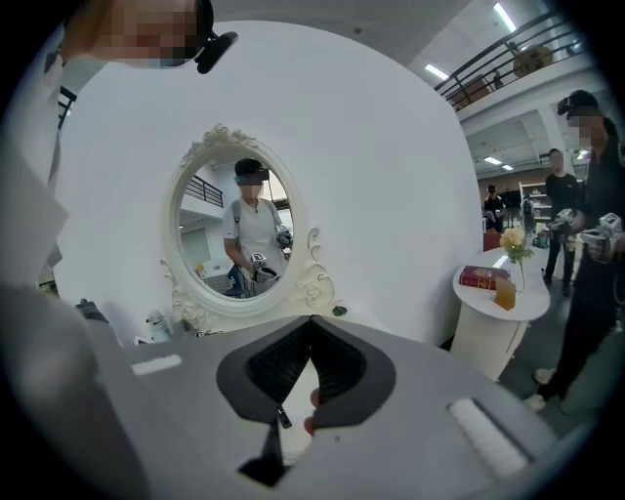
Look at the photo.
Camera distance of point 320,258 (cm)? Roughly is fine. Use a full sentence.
In this image, the depth of point 320,258 is roughly 54 cm.

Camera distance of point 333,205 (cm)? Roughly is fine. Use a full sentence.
In this image, the depth of point 333,205 is roughly 55 cm.

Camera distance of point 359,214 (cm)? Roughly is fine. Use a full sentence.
In this image, the depth of point 359,214 is roughly 58 cm.

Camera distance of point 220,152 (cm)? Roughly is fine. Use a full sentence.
In this image, the depth of point 220,152 is roughly 44 cm.

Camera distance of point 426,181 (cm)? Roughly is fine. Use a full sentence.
In this image, the depth of point 426,181 is roughly 64 cm.

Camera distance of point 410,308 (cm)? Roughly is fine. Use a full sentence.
In this image, the depth of point 410,308 is roughly 69 cm.

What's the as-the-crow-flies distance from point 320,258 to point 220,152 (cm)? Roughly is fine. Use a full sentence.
Point 220,152 lies at a distance from point 320,258 of about 55 cm.

